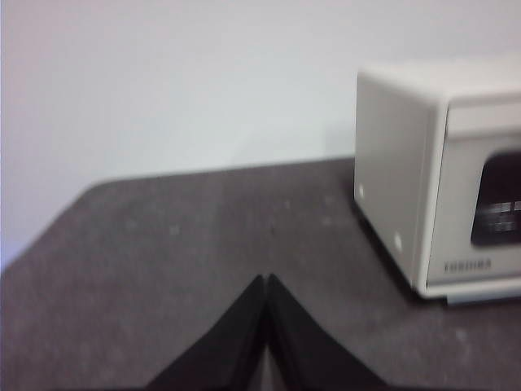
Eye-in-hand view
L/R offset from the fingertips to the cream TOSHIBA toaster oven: 0.124 m right.
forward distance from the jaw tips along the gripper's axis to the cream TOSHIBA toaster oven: 0.159 m.
